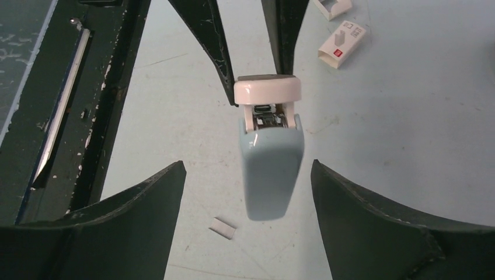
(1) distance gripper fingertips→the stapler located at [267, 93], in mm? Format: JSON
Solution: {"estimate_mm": 61}
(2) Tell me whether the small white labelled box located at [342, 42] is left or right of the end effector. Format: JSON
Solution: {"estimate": "right"}
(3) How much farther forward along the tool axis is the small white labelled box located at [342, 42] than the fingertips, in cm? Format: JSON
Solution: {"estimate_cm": 19.4}
